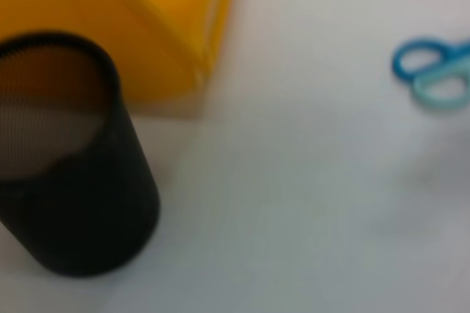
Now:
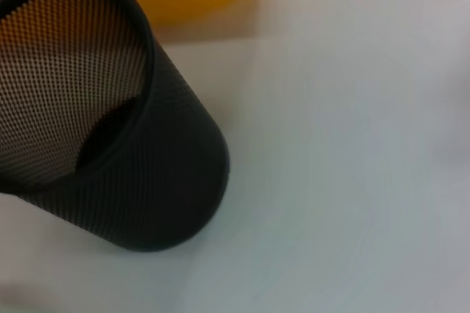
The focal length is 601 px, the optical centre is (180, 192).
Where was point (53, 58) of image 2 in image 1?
[31, 99]
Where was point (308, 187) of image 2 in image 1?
[220, 244]
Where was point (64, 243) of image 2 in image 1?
[2, 262]
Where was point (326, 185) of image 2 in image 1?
[234, 244]
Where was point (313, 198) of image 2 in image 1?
[223, 253]
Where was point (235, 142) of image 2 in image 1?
[168, 199]
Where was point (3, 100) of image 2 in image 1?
out of view
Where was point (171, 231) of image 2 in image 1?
[100, 259]
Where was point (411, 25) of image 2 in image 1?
[318, 133]
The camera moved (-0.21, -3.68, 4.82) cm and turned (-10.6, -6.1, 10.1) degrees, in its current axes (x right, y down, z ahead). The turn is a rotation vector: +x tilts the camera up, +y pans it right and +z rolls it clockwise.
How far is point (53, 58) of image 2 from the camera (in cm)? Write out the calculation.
Match in image 1: (31, 99)
Lens distortion: small
Without the rotation = (31, 99) rotated by (10.6, 6.1, -10.1) degrees = (68, 8)
Shift in y = 8 - 58 = -50 px
Pixels from centre = 8 - 192 = -184 px
Depth = (focal length × move down - pixels from centre × move ahead) / shift = (601 × (-3.68) - (-184) × 4.82) / (-50) = (-2211.68 - (-886.88)) / (-50) = -1324.8 / (-50) = 26.5 cm
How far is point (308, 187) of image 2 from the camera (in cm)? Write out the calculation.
Match in image 1: (220, 244)
Lens distortion: small
Without the rotation = (220, 244) rotated by (10.6, 6.1, -10.1) degrees = (284, 119)
Shift in y = 119 - 187 = -68 px
Pixels from centre = 119 - 192 = -73 px
Depth = (focal length × move down - pixels from centre × move ahead) / shift = (601 × (-3.68) - (-73) × 4.82) / (-68) = (-2211.68 - (-351.86)) / (-68) = -1859.82 / (-68) = 27.4 cm
